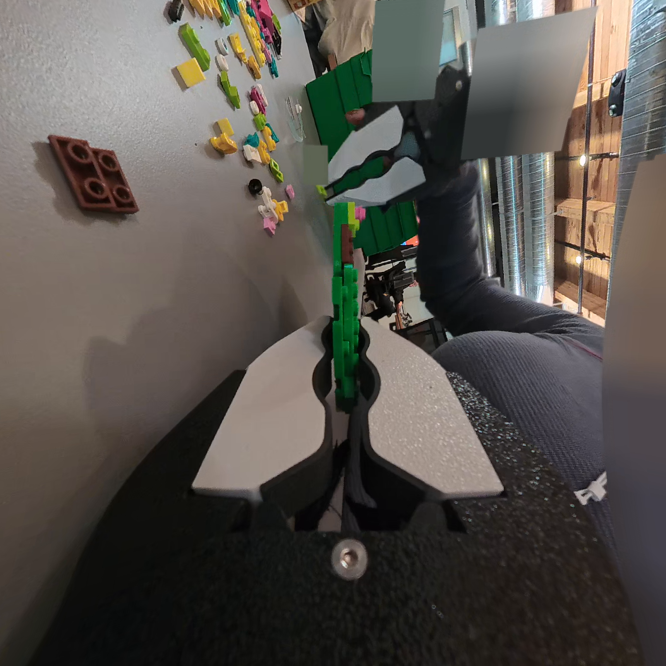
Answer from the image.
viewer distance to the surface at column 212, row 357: 11.7 centimetres
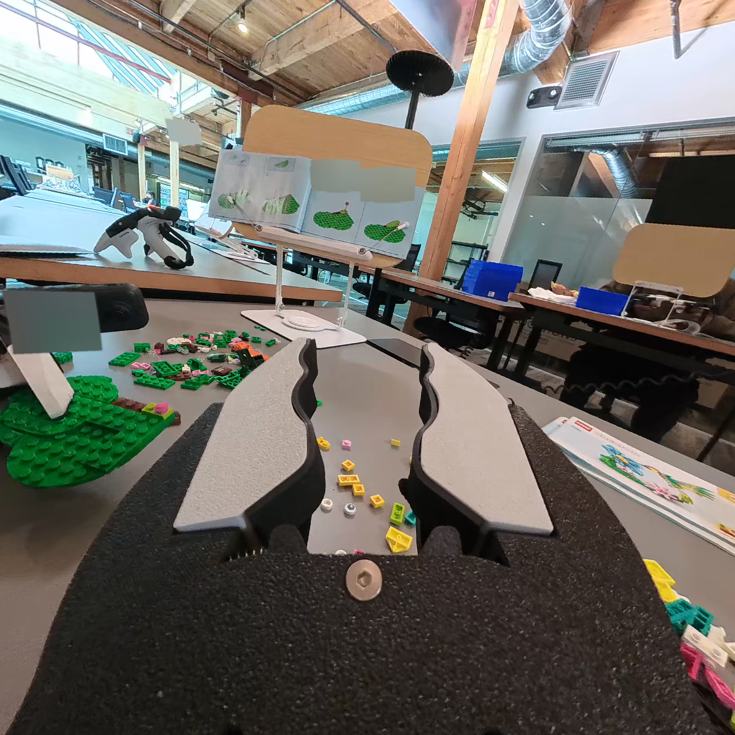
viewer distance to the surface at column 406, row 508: 22.8 centimetres
